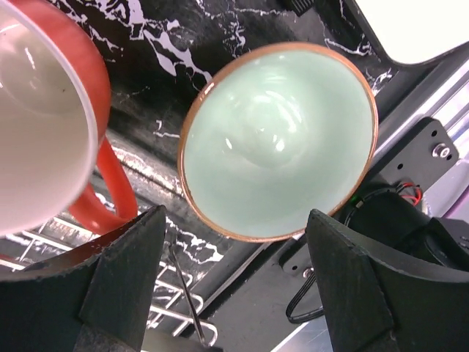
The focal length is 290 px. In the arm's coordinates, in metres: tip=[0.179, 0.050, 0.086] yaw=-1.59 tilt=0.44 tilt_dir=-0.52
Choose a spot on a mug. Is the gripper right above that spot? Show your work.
Mug: at (44, 125)
Where the gripper would land: (222, 185)
Offset right in the image ~ -0.096 m
Offset up in the image ~ 0.040 m
Image right, in the arm's axes = (cos(yaw), sin(yaw)) = (cos(-1.59), sin(-1.59)) = (-0.019, -1.000)
Image up, in the arm's axes = (-sin(yaw), cos(yaw)) = (1.000, -0.019)
Move = offset right * image right + offset up * image up = -0.096 * (-0.019, -1.000) + 0.040 * (1.000, -0.019) = (0.042, 0.095) m
New position = tip + move = (0.179, 0.050) + (0.042, 0.095) = (0.221, 0.145) m
Length of the move = sqrt(0.042**2 + 0.095**2) = 0.104 m
Lined up (within 0.02 m)? 0.104 >= 0.02, so no
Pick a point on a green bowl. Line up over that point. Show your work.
Green bowl: at (278, 138)
Where the gripper would land: (222, 185)
Offset right in the image ~ 0.042 m
Offset up in the image ~ 0.021 m
Image right, in the arm's axes = (cos(yaw), sin(yaw)) = (cos(-1.59), sin(-1.59)) = (-0.019, -1.000)
Image up, in the arm's axes = (-sin(yaw), cos(yaw)) = (1.000, -0.019)
Move = offset right * image right + offset up * image up = 0.042 * (-0.019, -1.000) + 0.021 * (1.000, -0.019) = (0.020, -0.042) m
New position = tip + move = (0.179, 0.050) + (0.020, -0.042) = (0.199, 0.008) m
Length of the move = sqrt(0.020**2 + (-0.042)**2) = 0.047 m
Lined up to begin with (within 0.02 m)? 0.047 >= 0.02, so no
